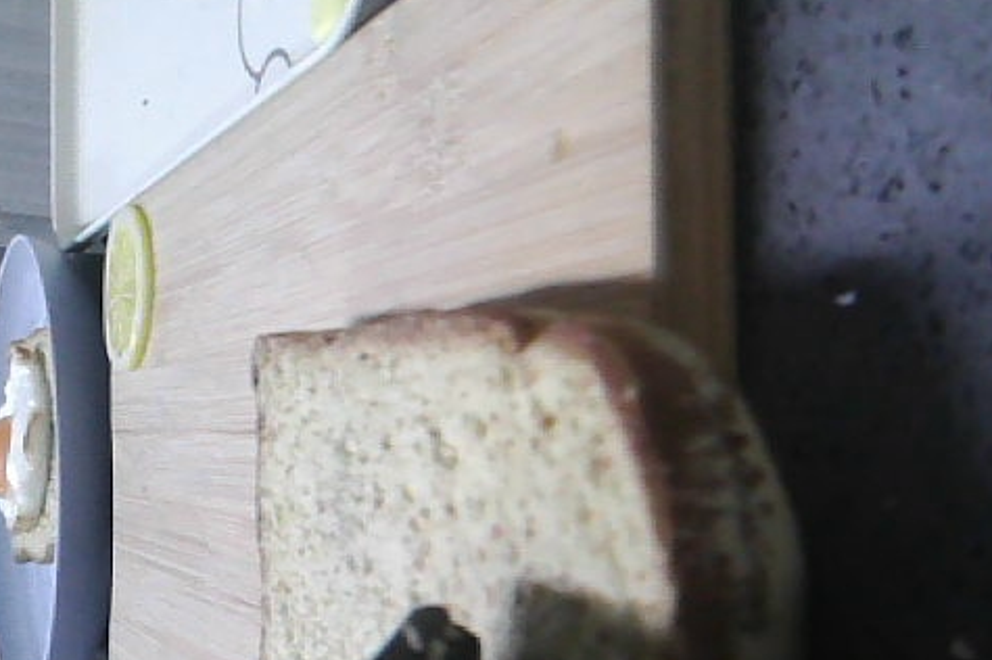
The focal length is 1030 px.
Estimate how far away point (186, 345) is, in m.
0.320
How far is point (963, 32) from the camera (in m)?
0.127
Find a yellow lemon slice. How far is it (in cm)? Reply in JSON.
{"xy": [132, 278], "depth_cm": 35.7}
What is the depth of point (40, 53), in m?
0.606
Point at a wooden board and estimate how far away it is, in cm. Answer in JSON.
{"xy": [516, 132], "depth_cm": 17.4}
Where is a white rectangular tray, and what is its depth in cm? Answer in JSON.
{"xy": [163, 53], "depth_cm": 39.6}
